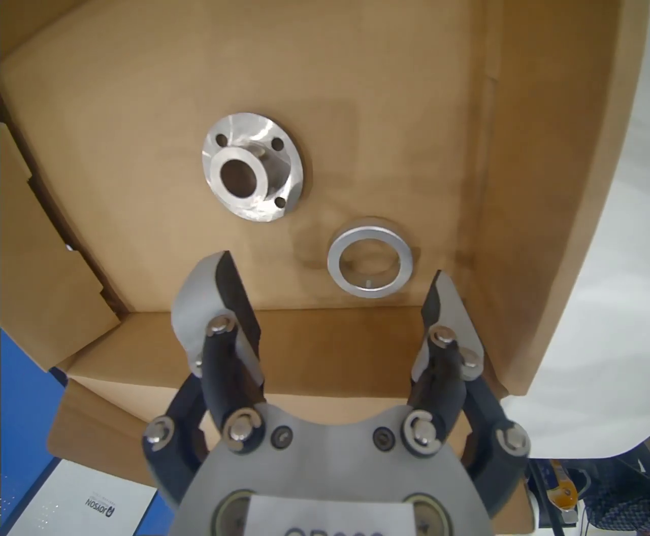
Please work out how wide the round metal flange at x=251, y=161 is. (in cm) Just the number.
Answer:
5.0
